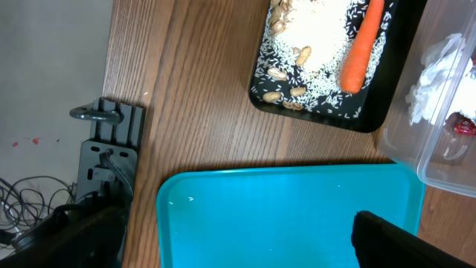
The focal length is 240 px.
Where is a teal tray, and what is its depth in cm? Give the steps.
Pixel: (260, 218)
Edges: (158, 220), (420, 214)
Size in the image = √((420 - 158)² + (220 - 214)²) = 262 px
Real size ≈ 41.5 cm
Distance from the camera = focal length · real size / size in the image = 240 · 41.5 / 262 = 38.0 cm
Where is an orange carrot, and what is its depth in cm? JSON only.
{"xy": [354, 70], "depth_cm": 31.0}
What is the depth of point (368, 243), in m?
0.09
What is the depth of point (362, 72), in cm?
31.1
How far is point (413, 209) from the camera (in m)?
0.39
